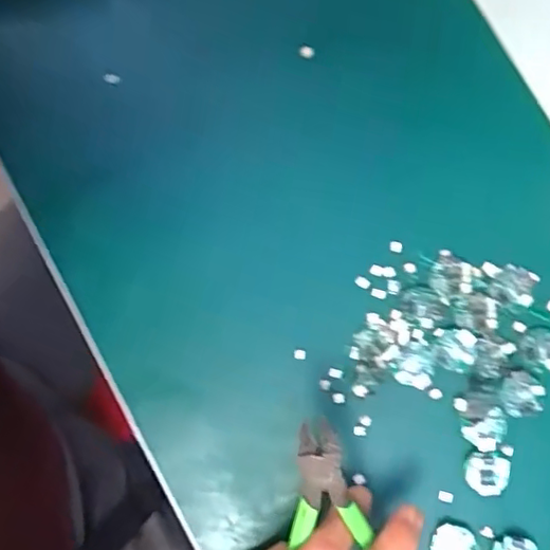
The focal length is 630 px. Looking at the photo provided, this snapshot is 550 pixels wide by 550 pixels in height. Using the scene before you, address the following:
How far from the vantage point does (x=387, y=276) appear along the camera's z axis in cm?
36.6

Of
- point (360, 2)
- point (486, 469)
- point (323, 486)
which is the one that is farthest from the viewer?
point (360, 2)

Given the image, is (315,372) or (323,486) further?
(315,372)

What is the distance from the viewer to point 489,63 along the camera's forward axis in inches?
14.33

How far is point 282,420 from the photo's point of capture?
363 mm

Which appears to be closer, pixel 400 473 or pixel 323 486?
pixel 323 486

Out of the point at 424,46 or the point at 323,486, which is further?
the point at 424,46

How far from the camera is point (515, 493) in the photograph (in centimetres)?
34.6

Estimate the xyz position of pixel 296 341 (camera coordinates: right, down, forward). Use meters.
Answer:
(0.013, 0.039, 0.370)

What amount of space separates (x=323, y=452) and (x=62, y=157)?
0.239m

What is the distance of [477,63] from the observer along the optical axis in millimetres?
366

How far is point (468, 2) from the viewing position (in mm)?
369

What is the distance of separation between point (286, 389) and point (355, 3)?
23.4cm

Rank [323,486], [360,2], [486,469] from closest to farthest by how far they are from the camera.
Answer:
[323,486] → [486,469] → [360,2]

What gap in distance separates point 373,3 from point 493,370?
0.226 metres

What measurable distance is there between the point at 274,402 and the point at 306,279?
0.075 m

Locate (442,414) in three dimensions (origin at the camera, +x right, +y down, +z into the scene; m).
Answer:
(0.094, 0.078, 0.352)

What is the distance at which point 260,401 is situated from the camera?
36.7cm

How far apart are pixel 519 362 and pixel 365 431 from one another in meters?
0.095

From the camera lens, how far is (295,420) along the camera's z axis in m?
0.362

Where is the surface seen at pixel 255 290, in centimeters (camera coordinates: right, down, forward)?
(-1.2, 0.9, 38.7)

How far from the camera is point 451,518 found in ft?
1.144

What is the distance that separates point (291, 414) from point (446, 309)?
4.22 inches
